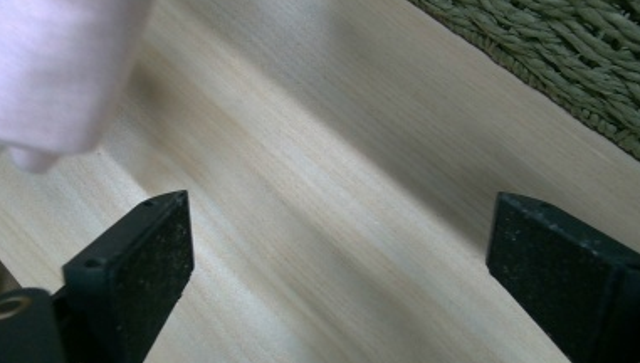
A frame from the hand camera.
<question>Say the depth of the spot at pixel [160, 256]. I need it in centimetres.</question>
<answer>7.6 centimetres</answer>
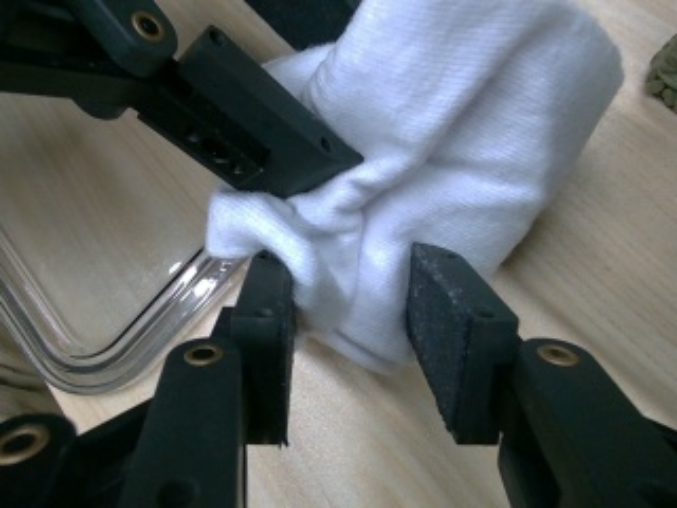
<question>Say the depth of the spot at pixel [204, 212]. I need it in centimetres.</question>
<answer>14.8 centimetres</answer>
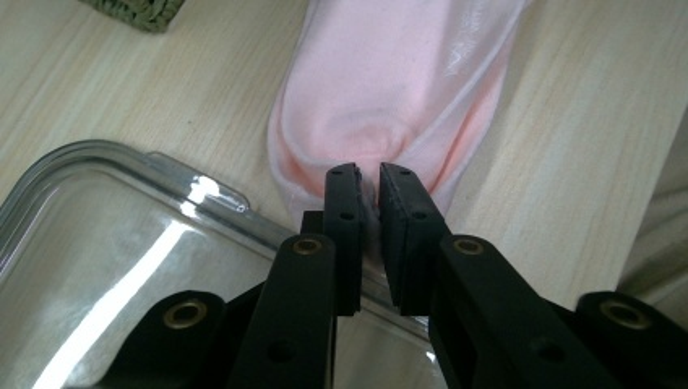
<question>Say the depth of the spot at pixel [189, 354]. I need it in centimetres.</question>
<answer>5.2 centimetres</answer>
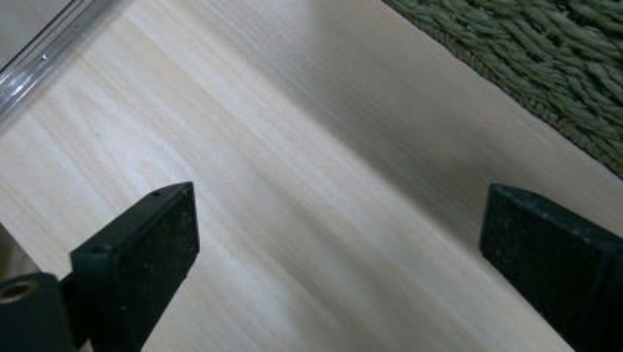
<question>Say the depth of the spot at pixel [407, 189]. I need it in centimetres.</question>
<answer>13.0 centimetres</answer>
